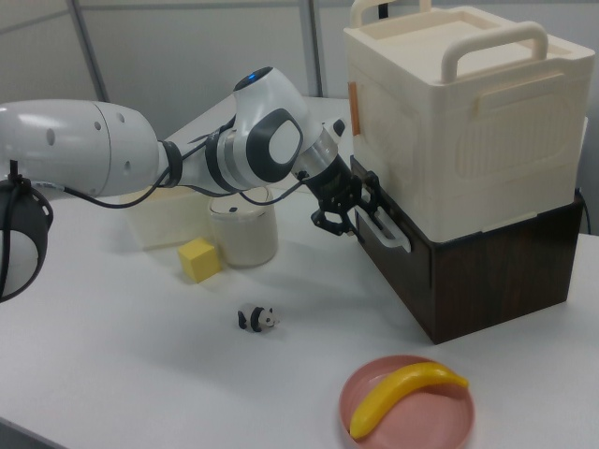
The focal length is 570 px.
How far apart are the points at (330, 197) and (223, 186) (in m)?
0.185
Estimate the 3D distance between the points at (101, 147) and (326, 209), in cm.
44.7
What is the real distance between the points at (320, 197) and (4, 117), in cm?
50.4
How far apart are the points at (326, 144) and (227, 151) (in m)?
0.167
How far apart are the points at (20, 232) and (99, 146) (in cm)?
12.8
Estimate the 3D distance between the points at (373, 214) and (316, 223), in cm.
10.3
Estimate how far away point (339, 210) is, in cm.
96.2
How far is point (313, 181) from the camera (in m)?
0.916
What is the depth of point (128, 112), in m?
0.642
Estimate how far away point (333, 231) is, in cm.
98.6
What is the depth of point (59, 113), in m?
0.582
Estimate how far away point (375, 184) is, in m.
0.963
